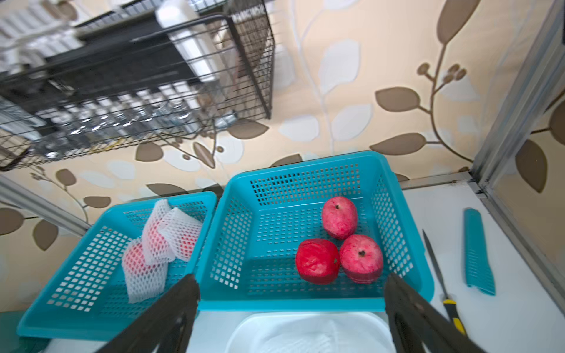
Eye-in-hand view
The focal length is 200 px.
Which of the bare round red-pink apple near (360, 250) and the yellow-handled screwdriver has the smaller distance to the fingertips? The bare round red-pink apple.
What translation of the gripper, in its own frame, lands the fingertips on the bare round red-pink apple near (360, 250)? Right: 4.6 inches, down: 6.3 inches, forward: 6.8 inches.
